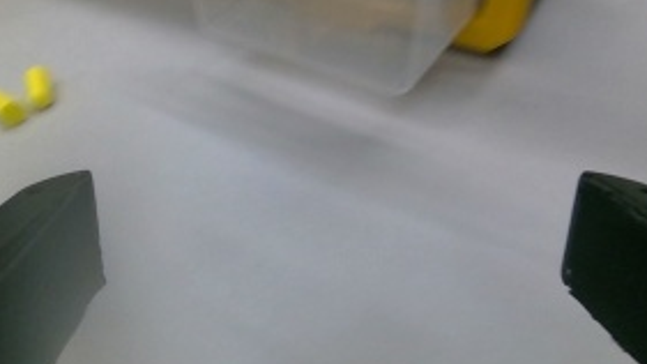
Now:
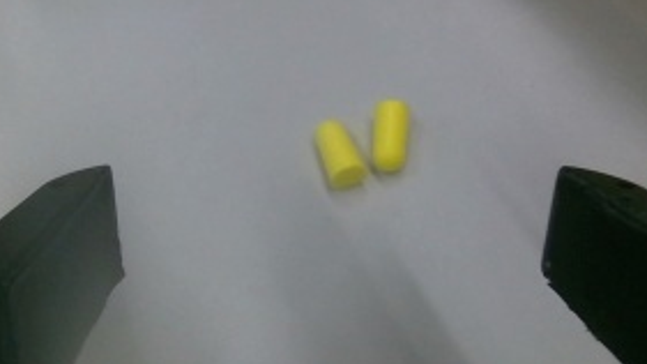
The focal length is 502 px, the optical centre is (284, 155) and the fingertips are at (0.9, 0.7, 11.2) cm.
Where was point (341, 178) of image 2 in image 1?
[7, 114]
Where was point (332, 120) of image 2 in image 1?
out of view
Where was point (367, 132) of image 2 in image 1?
[24, 94]
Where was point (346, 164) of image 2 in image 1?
[5, 102]
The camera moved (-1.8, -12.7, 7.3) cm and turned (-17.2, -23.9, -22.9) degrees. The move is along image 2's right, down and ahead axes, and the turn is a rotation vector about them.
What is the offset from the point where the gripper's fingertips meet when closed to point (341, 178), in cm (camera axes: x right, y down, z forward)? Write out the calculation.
Match in image 1: (7, 114)
Lens distortion: small
Without the rotation = (7, 114) rotated by (17.2, 23.9, 22.9) degrees = (288, -94)
Shift in y = -94 - 178 = -272 px
Pixels from centre = -94 - 155 = -249 px
Depth = (focal length × move down - pixels from centre × move ahead) / shift = (502 × (-12.7) - (-249) × 7.3) / (-272) = (-6375.4 - (-1817.7)) / (-272) = -4557.7 / (-272) = 16.8 cm
Right of the camera = (x - centre x) × depth / focal length = (341 - 284) × 16.8 / 502 = 1.9 cm
Down from the camera = (y - centre y) × depth / focal length = (178 - 155) × 16.8 / 502 = 0.8 cm
Offset = (right, down, depth) - fingertips = (1.9, 0.8, 16.8) - (0.9, 0.7, 11.2) = (1.0, 0.1, 5.6) cm
Would the fingertips close on that exact spot? no
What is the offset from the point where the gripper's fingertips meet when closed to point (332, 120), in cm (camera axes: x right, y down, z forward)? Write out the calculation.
Match in image 1: out of view, so can't triangulate
Depth by eye ≈ 17.6 cm
Right of the camera = (x - centre x) × depth / focal length = (332 - 284) × 17.6 / 502 = 1.7 cm
Down from the camera = (y - centre y) × depth / focal length = (120 - 155) × 17.6 / 502 = -1.2 cm
Offset = (right, down, depth) - fingertips = (1.7, -1.2, 17.6) - (0.9, 0.7, 11.2) = (0.8, -1.9, 6.4) cm
Would the fingertips close on that exact spot? no
